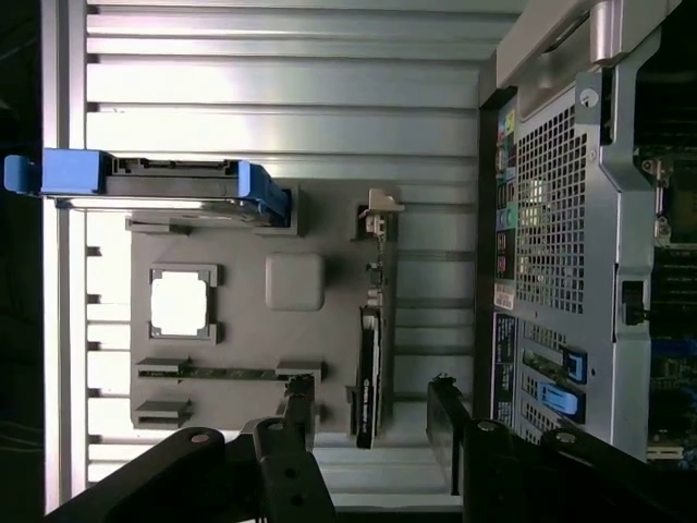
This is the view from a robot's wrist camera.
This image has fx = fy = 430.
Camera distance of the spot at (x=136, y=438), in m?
0.364 m
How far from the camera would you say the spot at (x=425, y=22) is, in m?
0.352 m
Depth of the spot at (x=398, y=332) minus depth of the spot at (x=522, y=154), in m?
0.068 m
